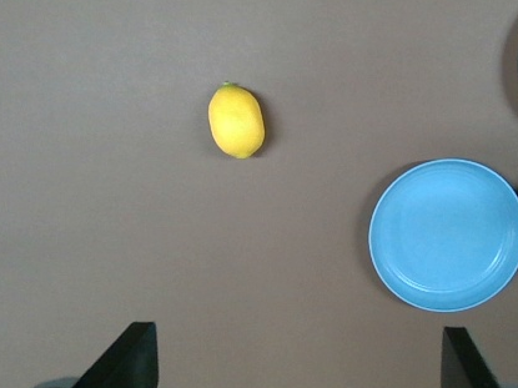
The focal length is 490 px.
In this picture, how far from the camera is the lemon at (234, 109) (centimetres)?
54.8 cm
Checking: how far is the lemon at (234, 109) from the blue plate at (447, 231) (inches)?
12.1 in
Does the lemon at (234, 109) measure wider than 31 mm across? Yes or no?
yes
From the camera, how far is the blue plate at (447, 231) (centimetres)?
62.1 cm
